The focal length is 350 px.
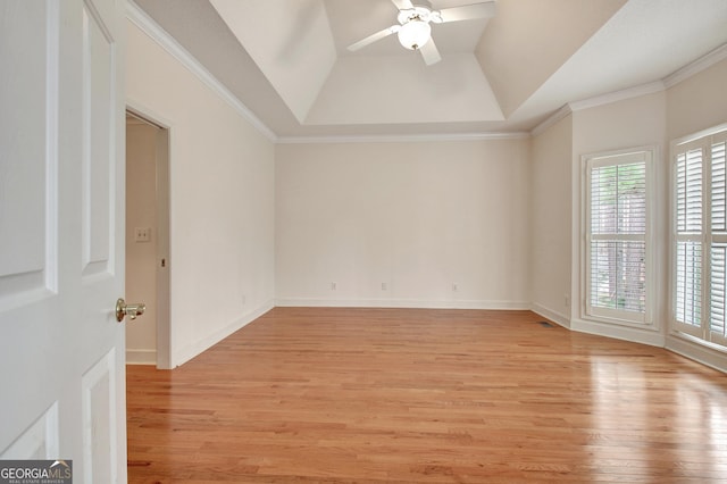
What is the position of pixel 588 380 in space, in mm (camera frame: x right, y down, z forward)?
(1826, 1118, 2816)

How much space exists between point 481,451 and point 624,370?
201cm

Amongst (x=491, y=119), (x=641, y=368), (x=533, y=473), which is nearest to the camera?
(x=533, y=473)

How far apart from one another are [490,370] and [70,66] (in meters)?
3.19

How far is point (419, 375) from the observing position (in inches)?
114

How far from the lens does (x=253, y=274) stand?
192 inches

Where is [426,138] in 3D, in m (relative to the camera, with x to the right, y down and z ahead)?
(1.01, -1.67, 5.58)

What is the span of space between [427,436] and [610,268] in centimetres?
338

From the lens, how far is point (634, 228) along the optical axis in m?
3.87

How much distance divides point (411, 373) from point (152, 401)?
1949mm

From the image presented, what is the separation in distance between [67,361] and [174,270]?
2.54 meters

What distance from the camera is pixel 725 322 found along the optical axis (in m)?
2.97

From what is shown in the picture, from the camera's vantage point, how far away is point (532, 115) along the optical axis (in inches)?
184

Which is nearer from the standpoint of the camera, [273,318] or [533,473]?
[533,473]

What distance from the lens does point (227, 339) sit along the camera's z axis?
3.91 meters

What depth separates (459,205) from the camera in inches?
220

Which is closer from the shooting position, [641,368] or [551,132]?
[641,368]

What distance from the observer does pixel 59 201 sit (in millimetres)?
671

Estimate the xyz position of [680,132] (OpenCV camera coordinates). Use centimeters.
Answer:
(320, -110, 350)

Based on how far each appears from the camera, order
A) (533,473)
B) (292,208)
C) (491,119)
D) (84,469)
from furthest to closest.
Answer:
1. (292,208)
2. (491,119)
3. (533,473)
4. (84,469)

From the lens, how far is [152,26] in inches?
102

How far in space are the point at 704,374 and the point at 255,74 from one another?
484 centimetres

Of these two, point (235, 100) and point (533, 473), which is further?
point (235, 100)
